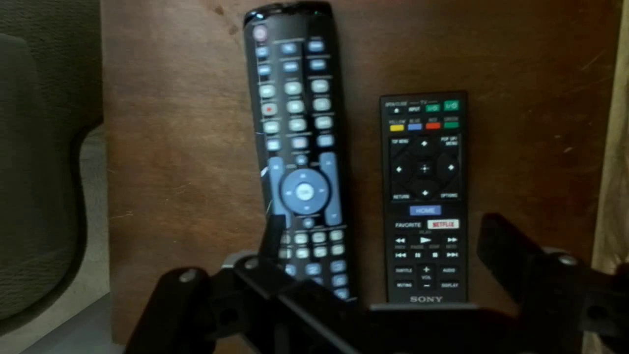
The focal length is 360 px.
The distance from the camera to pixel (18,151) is 23.1 centimeters.
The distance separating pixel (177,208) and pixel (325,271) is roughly 11.1 centimeters.
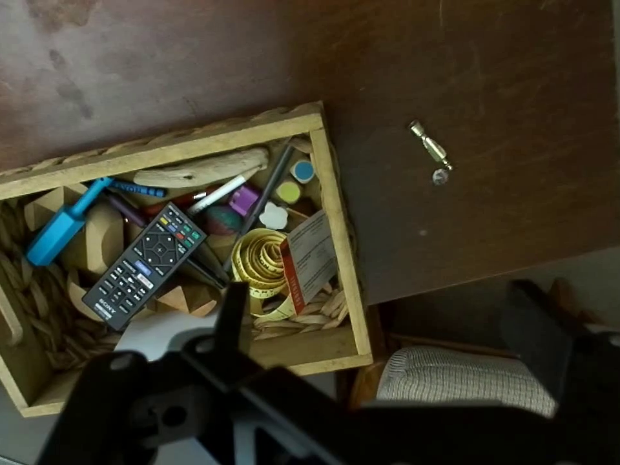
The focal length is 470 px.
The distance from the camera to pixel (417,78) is 39.4 centimeters.
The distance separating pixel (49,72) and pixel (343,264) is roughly 30.9 centimeters.
